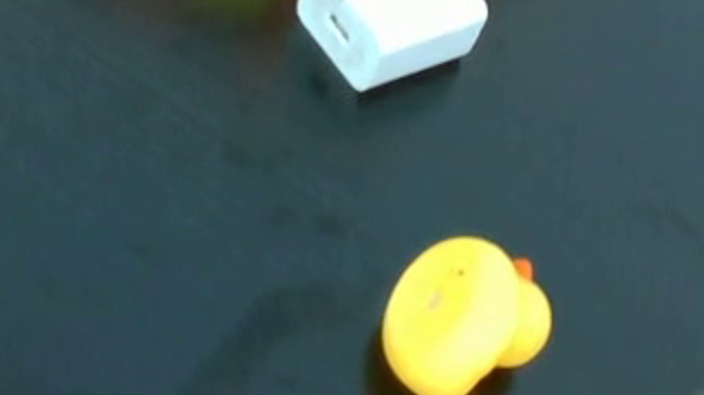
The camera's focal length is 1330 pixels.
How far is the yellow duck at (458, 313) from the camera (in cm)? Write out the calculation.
Real size: about 4.1 cm
Edge pixels: (424, 253), (491, 370)
Size in the image = sqrt((491 - 424)^2 + (370 - 253)^2) = 135 px
Distance from the camera = focal length * real size / size in the image = 1330 * 4.1 / 135 = 40.4 cm
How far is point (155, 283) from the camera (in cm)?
40.9
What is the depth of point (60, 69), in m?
0.46
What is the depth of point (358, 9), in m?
0.47
